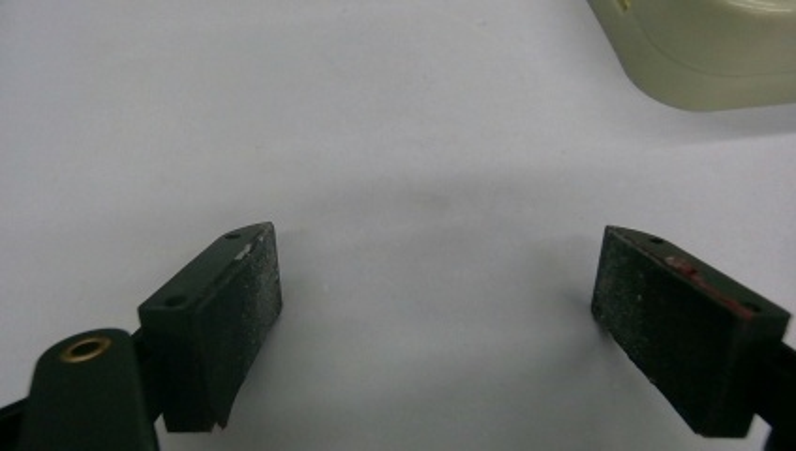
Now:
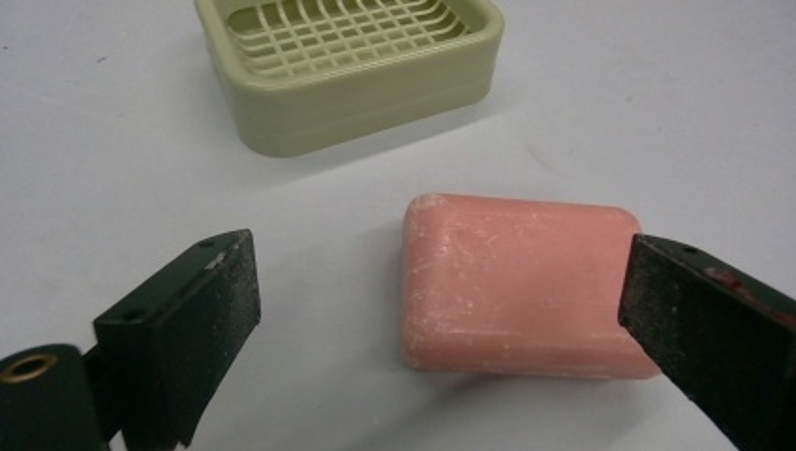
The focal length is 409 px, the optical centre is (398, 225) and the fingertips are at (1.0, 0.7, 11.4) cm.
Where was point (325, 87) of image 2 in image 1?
out of view
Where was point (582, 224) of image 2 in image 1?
out of view
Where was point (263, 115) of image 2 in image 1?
[723, 48]
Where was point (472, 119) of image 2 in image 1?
out of view
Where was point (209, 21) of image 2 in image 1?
out of view
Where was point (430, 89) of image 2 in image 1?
out of view
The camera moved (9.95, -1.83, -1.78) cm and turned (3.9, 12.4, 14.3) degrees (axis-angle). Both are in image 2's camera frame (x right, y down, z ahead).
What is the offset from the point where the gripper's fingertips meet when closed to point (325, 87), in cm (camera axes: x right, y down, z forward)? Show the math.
In image 1: out of view, so can't triangulate
Depth ≈ 15.0 cm
Right of the camera = (x − centre x) × depth ÷ focal length = (325 − 398) × 15.0 ÷ 409 = -2.7 cm
Down from the camera = (y − centre y) × depth ÷ focal length = (87 − 225) × 15.0 ÷ 409 = -5.1 cm
From the fingertips = (right, down, depth) − fingertips = (-2.7, -5.1, 15.0) − (1.0, 0.7, 11.4) = (-3.7, -5.8, 3.6) cm
Between the fingers? no
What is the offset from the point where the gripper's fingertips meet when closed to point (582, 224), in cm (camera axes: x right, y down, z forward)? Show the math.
In image 1: out of view, so can't triangulate
Depth ≈ 12.5 cm
Right of the camera = (x − centre x) × depth ÷ focal length = (582 − 398) × 12.5 ÷ 409 = 5.6 cm
Down from the camera = (y − centre y) × depth ÷ focal length = (224 − 225) × 12.5 ÷ 409 = 0.0 cm
From the fingertips = (right, down, depth) − fingertips = (5.6, 0.0, 12.5) − (1.0, 0.7, 11.4) = (4.6, -0.7, 1.1) cm
Between the fingers? maybe
